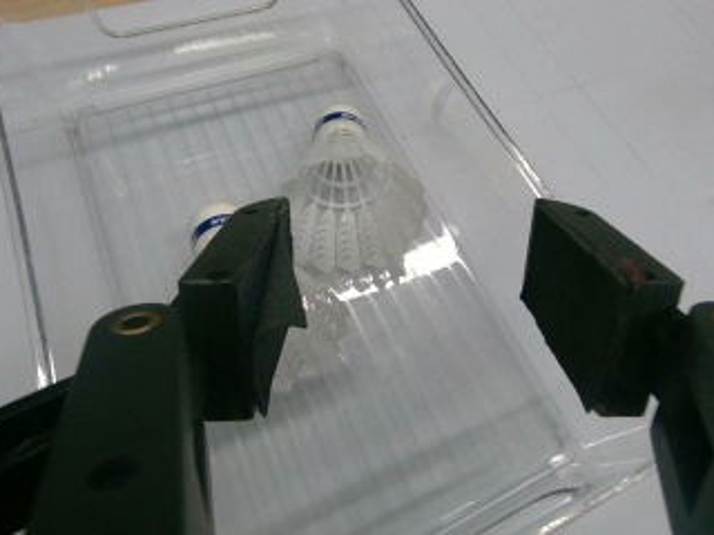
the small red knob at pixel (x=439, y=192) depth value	no small red knob in this image
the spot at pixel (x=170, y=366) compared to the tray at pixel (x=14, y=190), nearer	the spot at pixel (x=170, y=366)
